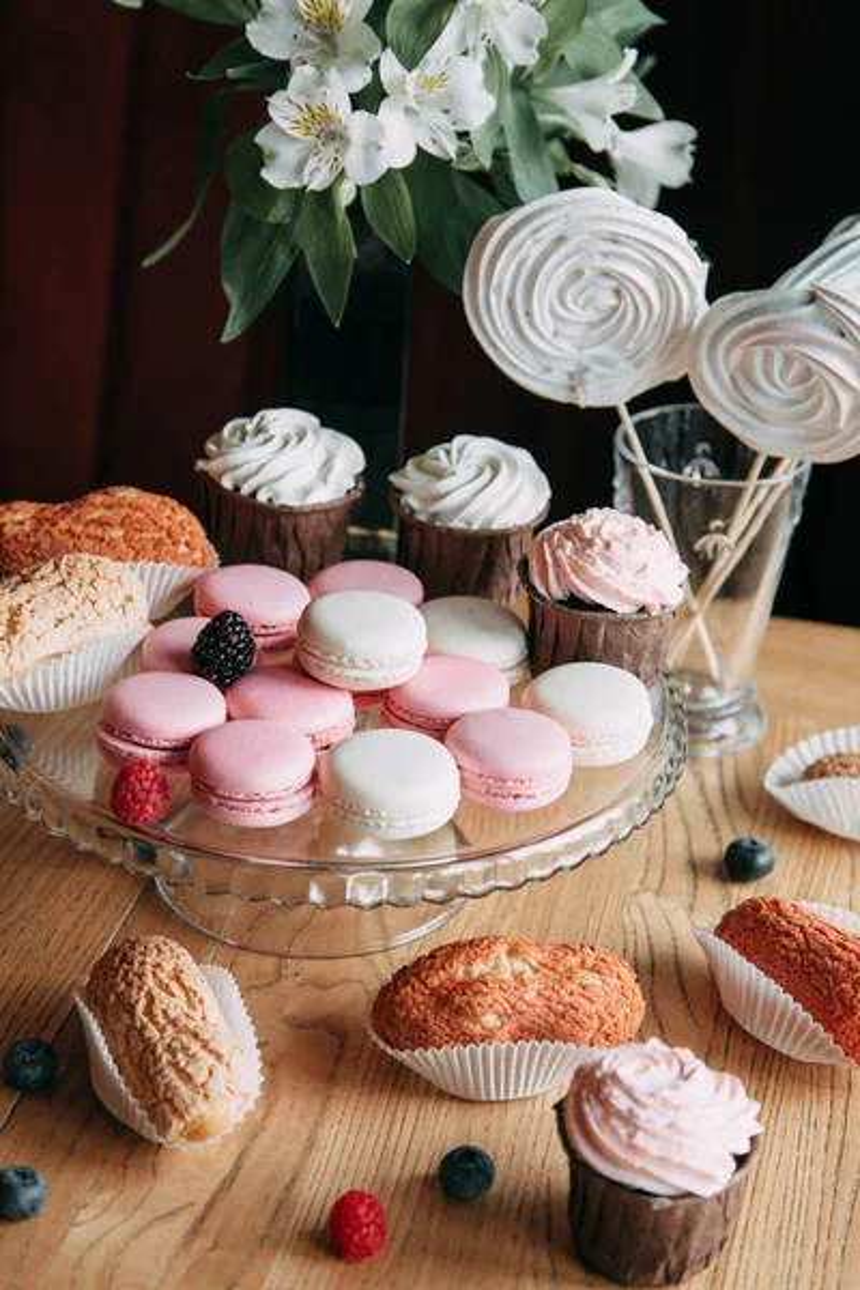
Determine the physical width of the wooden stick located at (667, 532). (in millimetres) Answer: 4
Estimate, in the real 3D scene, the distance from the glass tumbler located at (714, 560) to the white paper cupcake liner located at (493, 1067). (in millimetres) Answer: 287
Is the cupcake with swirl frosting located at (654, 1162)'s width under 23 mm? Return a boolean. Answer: false
